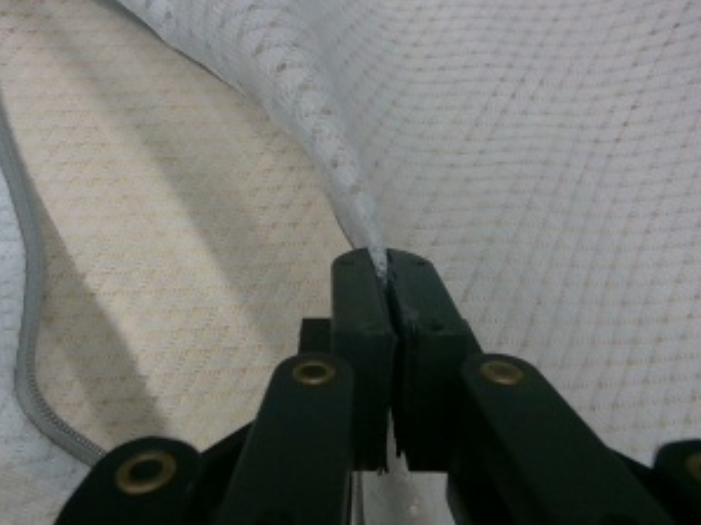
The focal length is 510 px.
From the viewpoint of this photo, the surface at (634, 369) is 16.9 centimeters away.
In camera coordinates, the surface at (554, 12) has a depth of 19.8 centimeters.
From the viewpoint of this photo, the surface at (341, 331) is 8.0 centimeters away.
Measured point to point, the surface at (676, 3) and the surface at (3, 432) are 26.8 centimeters apart.
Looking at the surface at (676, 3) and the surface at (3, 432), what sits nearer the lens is the surface at (3, 432).
